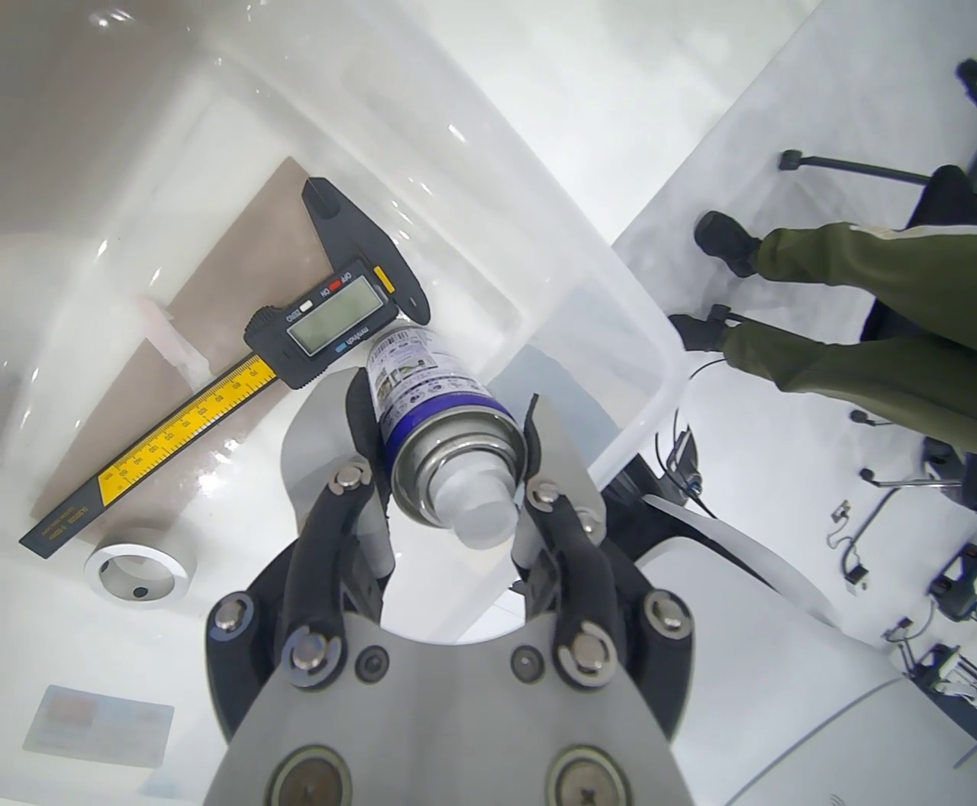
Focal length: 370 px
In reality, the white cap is 2.4 centimeters wide.
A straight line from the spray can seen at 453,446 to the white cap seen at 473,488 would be 1.4 centimeters long.
